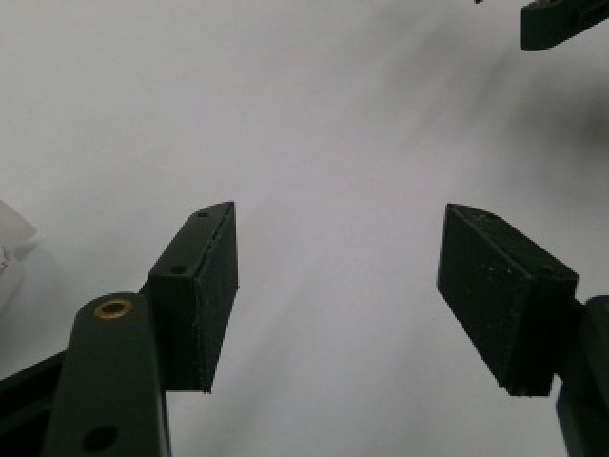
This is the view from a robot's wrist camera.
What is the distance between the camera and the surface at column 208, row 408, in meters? 0.151 meters
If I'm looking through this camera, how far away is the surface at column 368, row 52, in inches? 11.1 inches
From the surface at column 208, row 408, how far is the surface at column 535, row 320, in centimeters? 12.0 centimeters
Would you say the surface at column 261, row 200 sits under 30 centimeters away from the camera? yep
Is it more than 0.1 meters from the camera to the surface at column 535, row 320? nope
